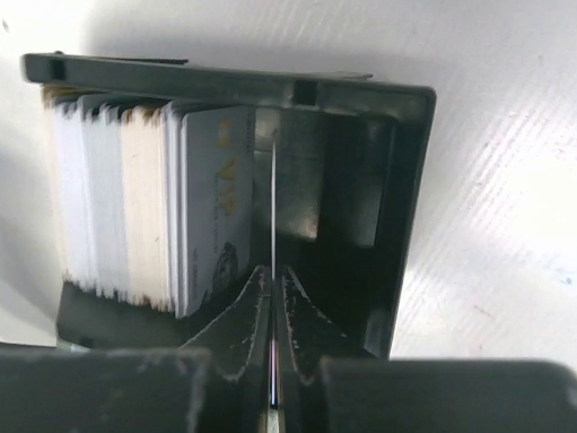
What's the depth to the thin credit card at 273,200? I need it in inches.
8.7 inches

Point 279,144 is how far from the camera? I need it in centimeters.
21.1 centimeters

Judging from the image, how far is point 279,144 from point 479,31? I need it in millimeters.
95 millimeters

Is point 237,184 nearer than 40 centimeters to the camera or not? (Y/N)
Y

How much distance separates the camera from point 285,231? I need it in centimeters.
22.5 centimeters

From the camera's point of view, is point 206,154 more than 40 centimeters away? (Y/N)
N

